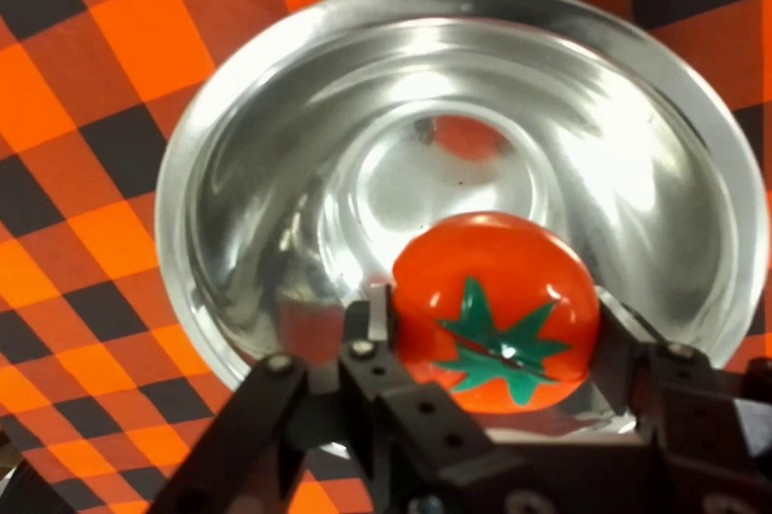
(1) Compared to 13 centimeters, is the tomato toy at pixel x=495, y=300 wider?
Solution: No.
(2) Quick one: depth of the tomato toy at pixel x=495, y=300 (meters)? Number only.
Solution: 0.139
